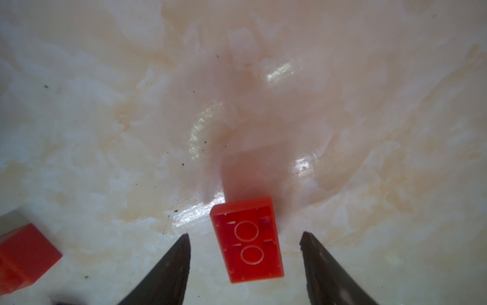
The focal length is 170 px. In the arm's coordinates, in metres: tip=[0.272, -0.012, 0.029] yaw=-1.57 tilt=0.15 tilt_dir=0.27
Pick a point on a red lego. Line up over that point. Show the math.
Red lego: pixel (244, 220)
Where the gripper would land: (244, 243)
Error right in the picture ~ 0.000 m
Error up in the picture ~ 0.015 m
Picture right, in the arm's axes = (cos(yaw), sin(yaw)) = (cos(-1.57), sin(-1.57)) = (0.001, -1.000)
Picture up, in the arm's axes = (-sin(yaw), cos(yaw)) = (1.000, 0.001)
Move = error right * picture right + error up * picture up = 0.000 * (0.001, -1.000) + 0.015 * (1.000, 0.001) = (0.015, 0.000) m
Goal = tip + move = (0.272, -0.012) + (0.015, 0.000) = (0.287, -0.012) m
Length of the move = sqrt(0.015**2 + 0.000**2) = 0.015 m
Lined up already (within 0.02 m)? 0.015 < 0.02, so yes
